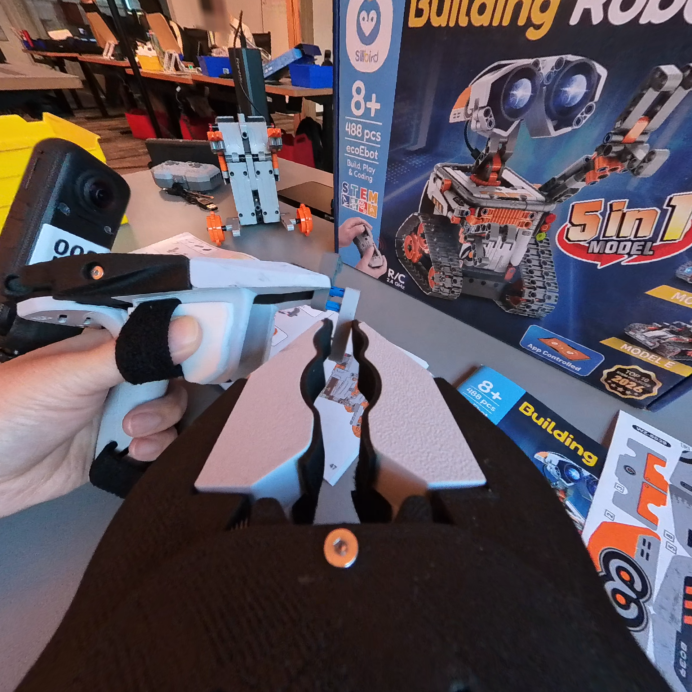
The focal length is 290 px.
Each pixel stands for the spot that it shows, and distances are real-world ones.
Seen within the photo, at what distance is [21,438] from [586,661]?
0.182 metres

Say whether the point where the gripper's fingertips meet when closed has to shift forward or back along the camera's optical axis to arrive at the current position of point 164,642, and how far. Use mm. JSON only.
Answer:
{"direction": "back", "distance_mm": 113}

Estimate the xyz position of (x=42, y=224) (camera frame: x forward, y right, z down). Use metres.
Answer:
(0.155, -0.162, -0.065)

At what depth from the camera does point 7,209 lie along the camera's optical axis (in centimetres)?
32.1

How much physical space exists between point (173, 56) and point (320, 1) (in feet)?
11.932

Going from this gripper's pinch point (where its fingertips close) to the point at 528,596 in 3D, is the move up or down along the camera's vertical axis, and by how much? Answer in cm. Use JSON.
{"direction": "down", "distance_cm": 5.2}

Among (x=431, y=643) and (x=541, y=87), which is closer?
(x=431, y=643)

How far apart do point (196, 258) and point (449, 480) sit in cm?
13.3

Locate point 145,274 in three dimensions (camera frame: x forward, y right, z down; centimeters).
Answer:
(12.8, -8.9, -3.2)

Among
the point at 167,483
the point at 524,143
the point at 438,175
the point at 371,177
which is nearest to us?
the point at 167,483

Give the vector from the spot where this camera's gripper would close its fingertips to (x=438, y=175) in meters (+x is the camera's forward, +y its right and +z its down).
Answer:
(0.071, 0.073, -0.118)

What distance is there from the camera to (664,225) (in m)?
0.158

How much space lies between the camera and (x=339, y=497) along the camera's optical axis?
0.552 feet

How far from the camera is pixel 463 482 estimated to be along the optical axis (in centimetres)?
6.4

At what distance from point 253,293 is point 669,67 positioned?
218 millimetres

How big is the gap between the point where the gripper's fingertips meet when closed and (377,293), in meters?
0.168

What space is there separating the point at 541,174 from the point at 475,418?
18.5 cm

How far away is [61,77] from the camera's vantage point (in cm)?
108.7

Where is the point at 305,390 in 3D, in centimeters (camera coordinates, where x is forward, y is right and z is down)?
(9.2, -1.3, 1.4)

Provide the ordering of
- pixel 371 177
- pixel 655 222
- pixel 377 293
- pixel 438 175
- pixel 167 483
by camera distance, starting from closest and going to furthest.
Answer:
1. pixel 167 483
2. pixel 655 222
3. pixel 438 175
4. pixel 371 177
5. pixel 377 293

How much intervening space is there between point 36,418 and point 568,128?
29.7 centimetres

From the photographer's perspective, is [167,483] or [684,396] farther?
[684,396]

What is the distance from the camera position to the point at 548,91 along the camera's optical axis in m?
0.161

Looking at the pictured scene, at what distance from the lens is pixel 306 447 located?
0.236 feet

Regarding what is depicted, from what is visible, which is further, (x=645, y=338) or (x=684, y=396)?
(x=684, y=396)

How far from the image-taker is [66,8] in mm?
4104

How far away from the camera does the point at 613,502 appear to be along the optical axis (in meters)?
0.168
